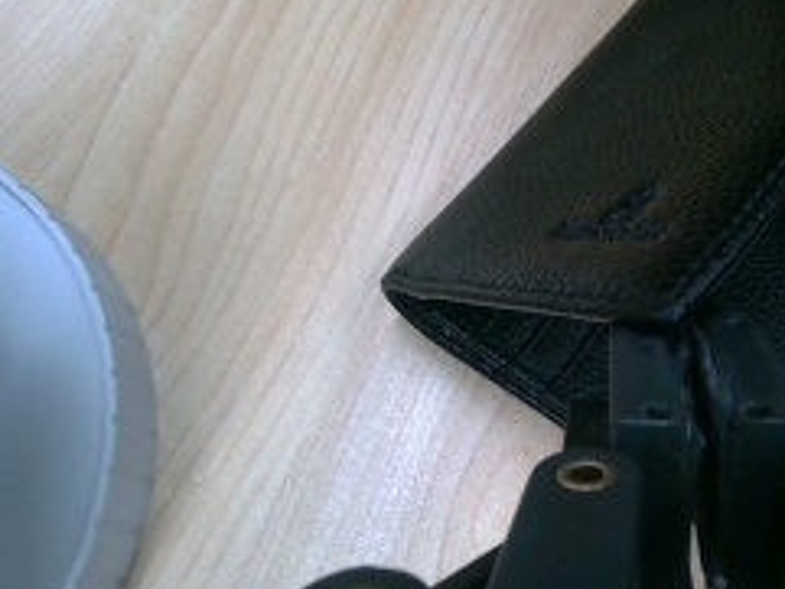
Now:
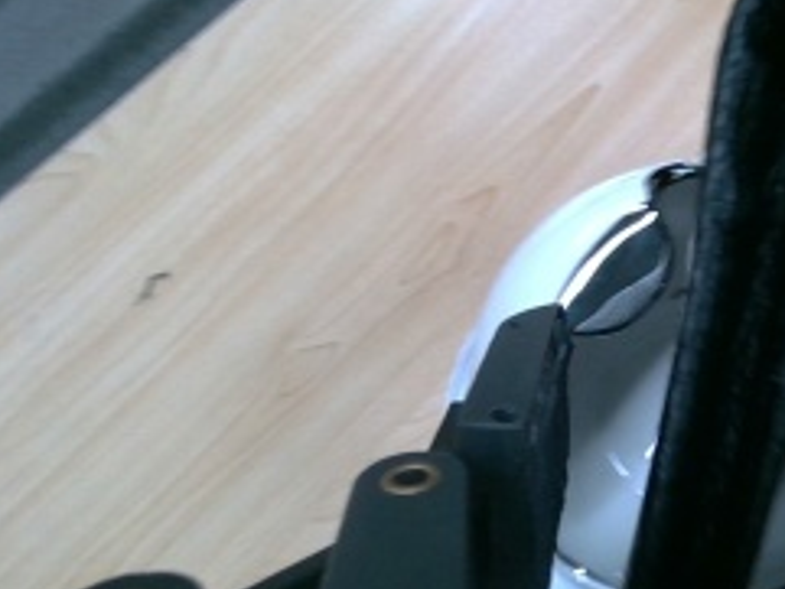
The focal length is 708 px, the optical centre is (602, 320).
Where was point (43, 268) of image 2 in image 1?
out of view
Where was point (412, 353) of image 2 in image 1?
out of view
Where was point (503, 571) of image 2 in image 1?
on the gripper
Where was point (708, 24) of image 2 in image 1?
out of view
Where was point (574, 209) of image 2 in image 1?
out of view
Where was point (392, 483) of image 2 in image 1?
on the gripper
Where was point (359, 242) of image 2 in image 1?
out of view
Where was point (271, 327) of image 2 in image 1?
out of view
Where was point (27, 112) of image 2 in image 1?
out of view
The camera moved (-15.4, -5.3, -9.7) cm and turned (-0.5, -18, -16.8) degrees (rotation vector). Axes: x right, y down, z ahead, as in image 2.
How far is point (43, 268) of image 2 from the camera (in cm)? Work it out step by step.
Same point in image 1: out of view, so can't triangulate
Estimated depth ~ 32.5 cm
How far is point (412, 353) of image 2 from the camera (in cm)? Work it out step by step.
Same point in image 1: out of view, so can't triangulate
Estimated depth ~ 29.9 cm
